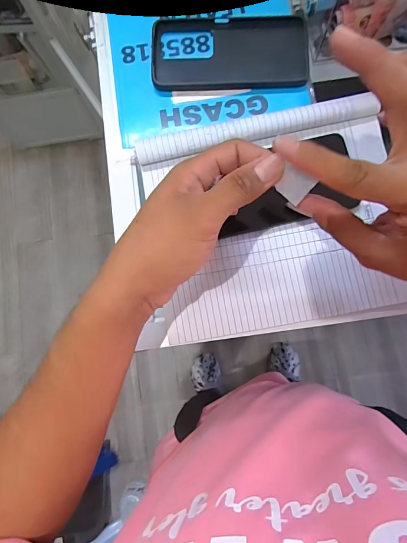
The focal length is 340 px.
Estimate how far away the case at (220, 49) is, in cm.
37.8
